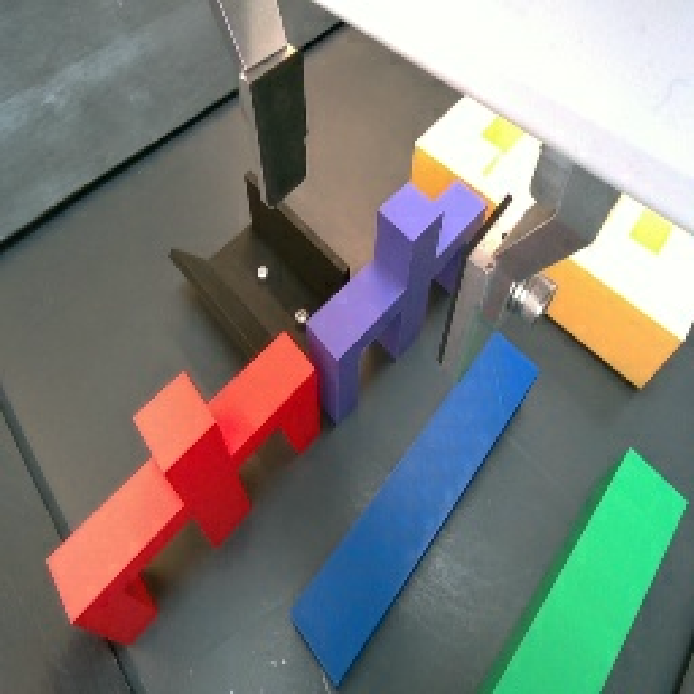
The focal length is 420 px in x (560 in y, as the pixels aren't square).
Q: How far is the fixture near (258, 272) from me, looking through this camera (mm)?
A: 364 millimeters
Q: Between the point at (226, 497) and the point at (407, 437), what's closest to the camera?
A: The point at (226, 497)
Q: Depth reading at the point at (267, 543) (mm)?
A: 278 millimeters
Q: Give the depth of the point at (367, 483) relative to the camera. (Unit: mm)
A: 296 millimeters
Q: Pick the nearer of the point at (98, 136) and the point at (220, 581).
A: The point at (220, 581)
